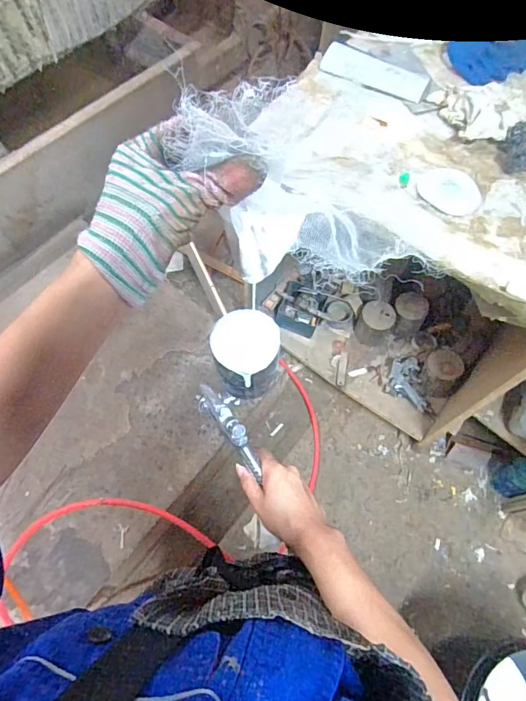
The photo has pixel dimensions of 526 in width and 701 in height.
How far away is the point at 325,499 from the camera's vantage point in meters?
1.375

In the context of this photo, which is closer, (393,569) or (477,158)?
(477,158)

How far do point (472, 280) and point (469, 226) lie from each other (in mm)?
101

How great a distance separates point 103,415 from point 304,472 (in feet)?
2.106

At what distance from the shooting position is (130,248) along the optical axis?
0.891 feet

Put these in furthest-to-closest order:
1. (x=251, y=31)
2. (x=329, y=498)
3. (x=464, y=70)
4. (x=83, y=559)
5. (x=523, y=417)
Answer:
(x=251, y=31) → (x=329, y=498) → (x=523, y=417) → (x=83, y=559) → (x=464, y=70)

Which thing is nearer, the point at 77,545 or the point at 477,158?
the point at 477,158

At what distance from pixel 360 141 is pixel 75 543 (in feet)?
3.750

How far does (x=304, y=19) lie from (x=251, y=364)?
2.116 m

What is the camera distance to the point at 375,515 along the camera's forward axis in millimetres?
1362

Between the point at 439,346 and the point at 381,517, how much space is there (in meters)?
0.576

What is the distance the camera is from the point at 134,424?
49.65 inches

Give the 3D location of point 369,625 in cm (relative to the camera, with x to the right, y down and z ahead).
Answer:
(9.7, 24.8, 40.1)

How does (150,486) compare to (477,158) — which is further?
(150,486)

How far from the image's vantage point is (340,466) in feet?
4.667

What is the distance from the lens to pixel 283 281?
1517mm

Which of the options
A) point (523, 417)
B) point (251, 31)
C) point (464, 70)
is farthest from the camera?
point (251, 31)

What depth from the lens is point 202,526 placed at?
4.420 ft

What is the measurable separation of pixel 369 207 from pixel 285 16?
5.500ft

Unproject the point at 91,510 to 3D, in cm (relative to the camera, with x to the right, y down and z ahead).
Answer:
(-44.4, 41.5, 114.9)

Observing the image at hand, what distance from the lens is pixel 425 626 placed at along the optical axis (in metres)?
1.234

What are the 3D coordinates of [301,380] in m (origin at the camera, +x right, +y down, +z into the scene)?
(0.137, 0.105, 1.562)

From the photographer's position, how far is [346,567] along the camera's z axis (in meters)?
0.436
